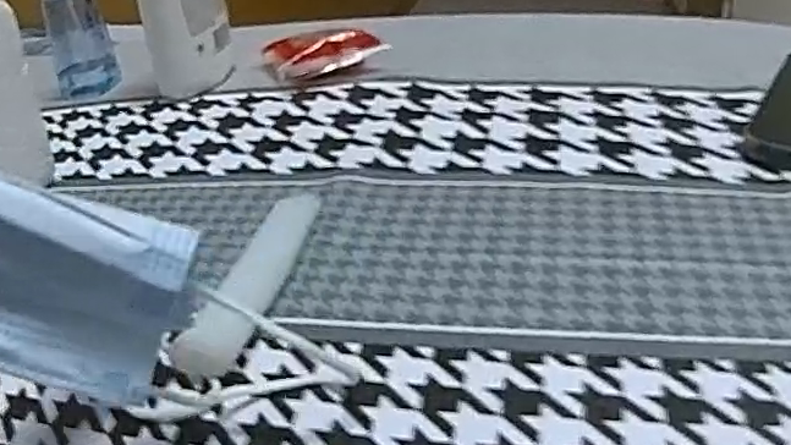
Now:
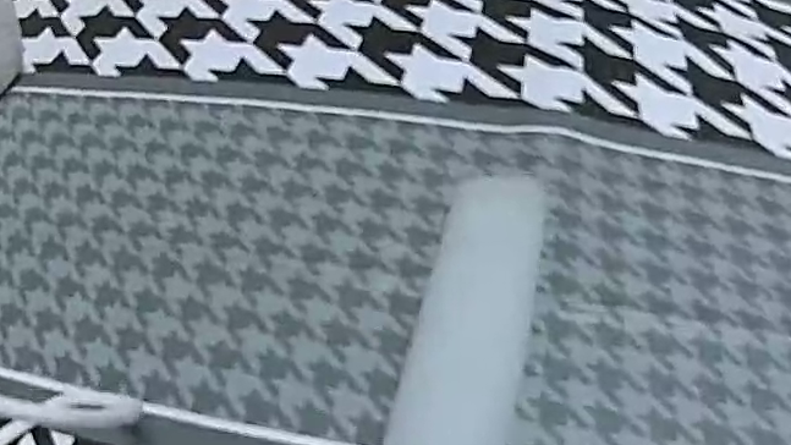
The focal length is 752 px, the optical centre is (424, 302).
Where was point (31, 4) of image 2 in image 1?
[60, 144]
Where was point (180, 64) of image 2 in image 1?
[147, 170]
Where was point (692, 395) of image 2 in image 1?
[381, 283]
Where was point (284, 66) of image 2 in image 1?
[205, 166]
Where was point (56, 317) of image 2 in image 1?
hidden
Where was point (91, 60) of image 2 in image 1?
[95, 172]
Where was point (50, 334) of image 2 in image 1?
hidden
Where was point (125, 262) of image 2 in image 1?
hidden
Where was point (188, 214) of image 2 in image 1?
hidden
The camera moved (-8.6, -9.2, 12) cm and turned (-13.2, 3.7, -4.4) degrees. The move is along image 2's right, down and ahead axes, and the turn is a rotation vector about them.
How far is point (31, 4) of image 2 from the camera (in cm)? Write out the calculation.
In image 1: (60, 144)
Lens distortion: too large to triangulate
Estimated depth ≈ 26.4 cm
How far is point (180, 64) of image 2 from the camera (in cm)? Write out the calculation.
In image 1: (147, 170)
Lens distortion: too large to triangulate
Estimated depth ≈ 22.7 cm
